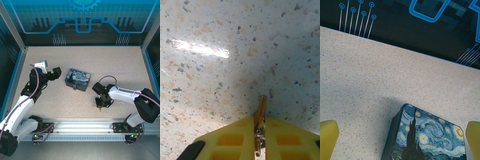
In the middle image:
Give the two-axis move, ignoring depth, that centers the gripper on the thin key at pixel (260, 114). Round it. right 0.00 m, then up 0.01 m
